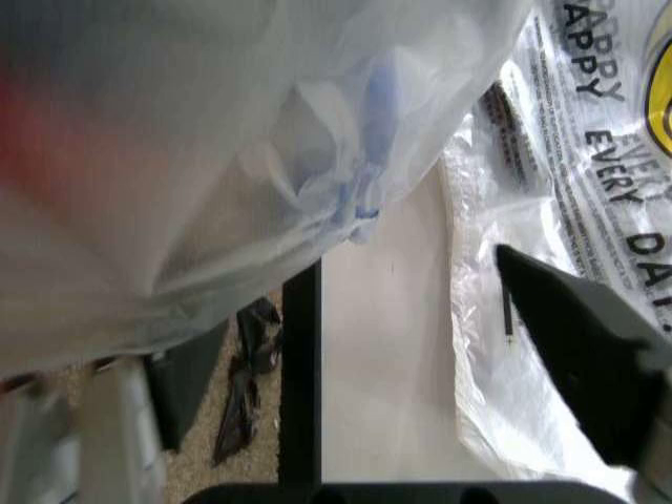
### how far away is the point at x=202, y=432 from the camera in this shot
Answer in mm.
around 286 mm

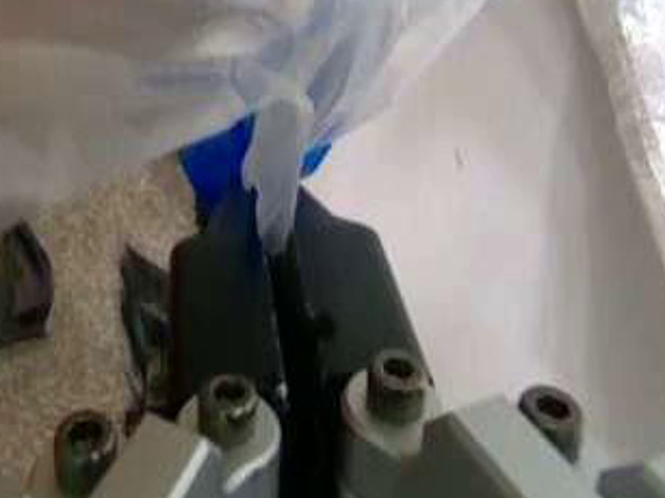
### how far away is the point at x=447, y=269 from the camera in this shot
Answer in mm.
around 314 mm

